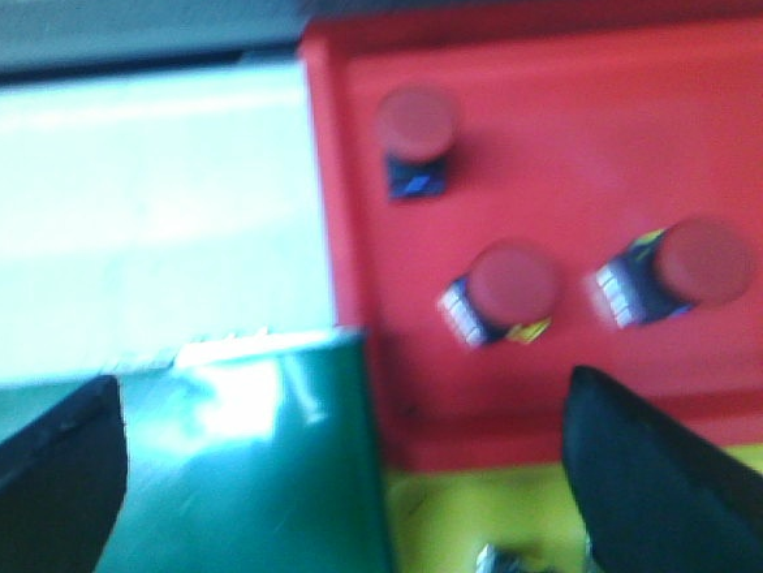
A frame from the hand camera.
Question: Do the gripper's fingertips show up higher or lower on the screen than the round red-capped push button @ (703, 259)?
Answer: Lower.

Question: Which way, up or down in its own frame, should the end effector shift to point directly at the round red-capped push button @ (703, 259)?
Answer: Down.

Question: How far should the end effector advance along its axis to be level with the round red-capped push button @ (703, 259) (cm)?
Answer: Approximately 14.9 centimetres.

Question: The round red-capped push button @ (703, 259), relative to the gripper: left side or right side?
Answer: Right.

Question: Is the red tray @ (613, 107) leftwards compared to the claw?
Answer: No.

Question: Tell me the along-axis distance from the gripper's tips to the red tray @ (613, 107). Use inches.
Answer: Approximately 10.7 inches.

